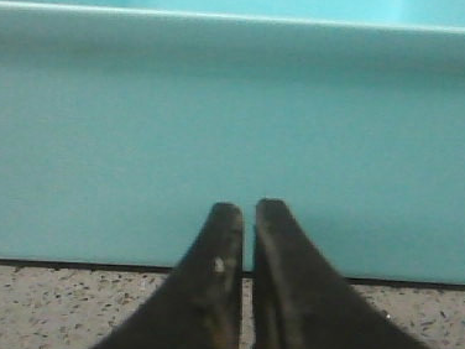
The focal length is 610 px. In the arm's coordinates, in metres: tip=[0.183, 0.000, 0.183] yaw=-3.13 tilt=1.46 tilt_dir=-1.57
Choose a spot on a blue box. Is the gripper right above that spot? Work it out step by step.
Blue box: pixel (259, 126)
Spot straight below the gripper: below the picture
Error right in the picture ≈ 0.006 m
Error up in the picture ≈ 0.080 m
Picture right, in the arm's axes = (cos(yaw), sin(yaw)) = (cos(-3.13), sin(-3.13)) = (-1.000, -0.012)
Picture up, in the arm's axes = (-sin(yaw), cos(yaw)) = (0.012, -1.000)
Move = error right × picture right + error up × picture up = 0.006 × (-1.000, -0.012) + 0.080 × (0.012, -1.000) = (-0.005, -0.080) m
New position = tip + move = (0.183, 0.000) + (-0.005, -0.080) = (0.178, -0.080) m
Distance to move = √((-0.005)² + (-0.080)²) = 0.080 m
Lined up (within 0.02 m)? 0.080 ≥ 0.02, so no
